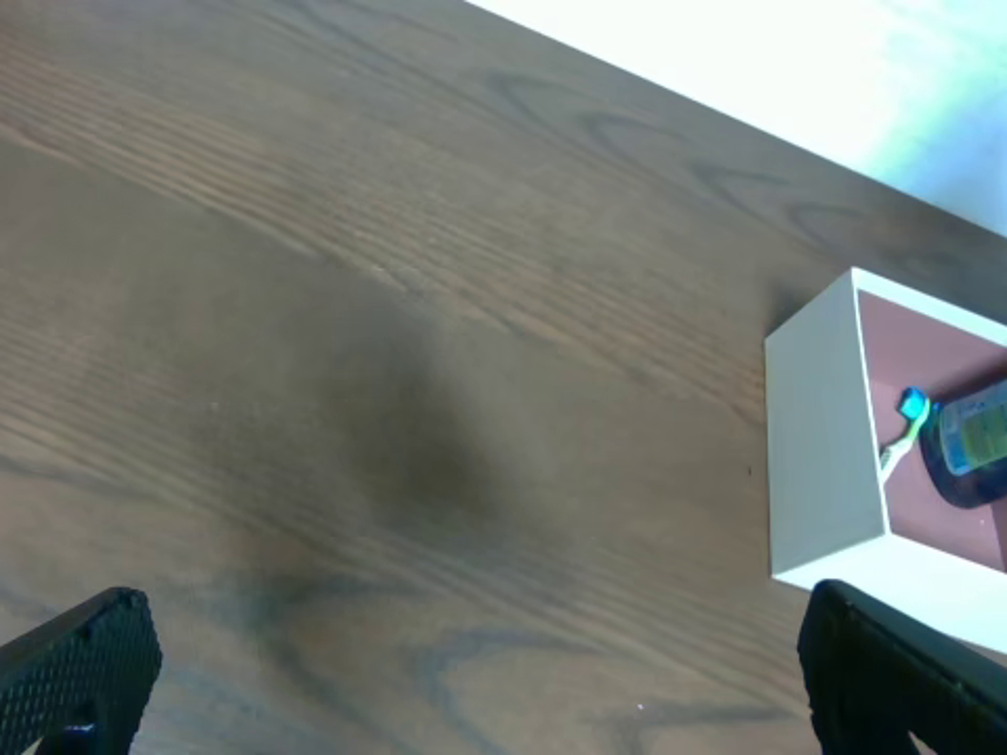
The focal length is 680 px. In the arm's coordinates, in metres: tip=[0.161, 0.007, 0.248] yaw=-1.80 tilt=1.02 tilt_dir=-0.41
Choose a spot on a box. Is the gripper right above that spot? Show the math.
Box: at (869, 527)
Going straight down, the gripper lands at: (296, 732)
Gap right in the image ~ 0.277 m
Gap up in the image ~ 0.098 m
Image right, in the arm's axes = (cos(yaw), sin(yaw)) = (cos(-1.80), sin(-1.80)) = (-0.227, -0.974)
Image up, in the arm's axes = (-sin(yaw), cos(yaw)) = (0.974, -0.227)
Move = gap right * image right + gap up * image up = 0.277 * (-0.227, -0.974) + 0.098 * (0.974, -0.227) = (0.033, -0.292) m
New position = tip + move = (0.161, 0.007) + (0.033, -0.292) = (0.194, -0.285) m
Distance to move = sqrt(0.033**2 + (-0.292)**2) = 0.294 m
Lined up (within 0.02 m)? 0.294 >= 0.02, so no
